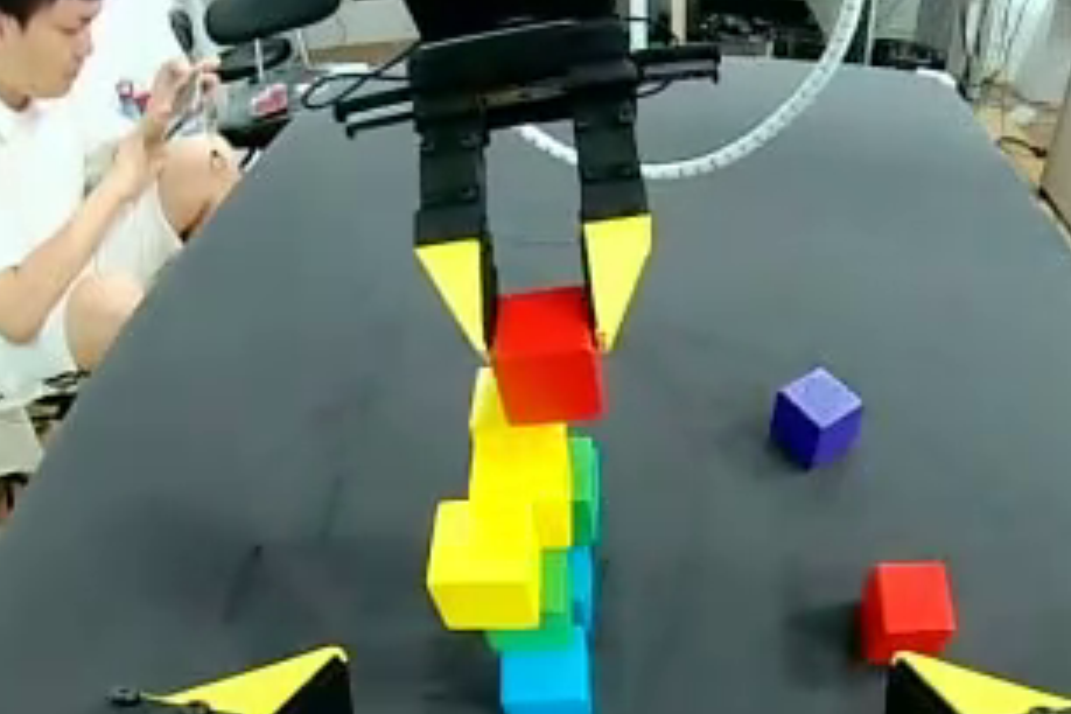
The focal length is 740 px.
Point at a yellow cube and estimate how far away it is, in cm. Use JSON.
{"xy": [484, 561], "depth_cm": 21.3}
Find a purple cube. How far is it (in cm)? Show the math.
Location: (817, 414)
Edge pixels: (783, 450), (844, 388)
Size in pixels = √((844 − 783)² + (450 − 388)²) = 87 px
True size ≈ 4.2 cm
Depth = focal length × true size / size in pixels = 740 × 4.2 / 87 = 35.7 cm
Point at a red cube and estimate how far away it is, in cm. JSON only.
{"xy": [911, 596], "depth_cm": 26.3}
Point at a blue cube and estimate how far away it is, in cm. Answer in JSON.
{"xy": [547, 684], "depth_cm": 24.3}
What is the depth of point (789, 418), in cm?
34.2
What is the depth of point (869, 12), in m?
2.397
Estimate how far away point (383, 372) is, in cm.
40.0
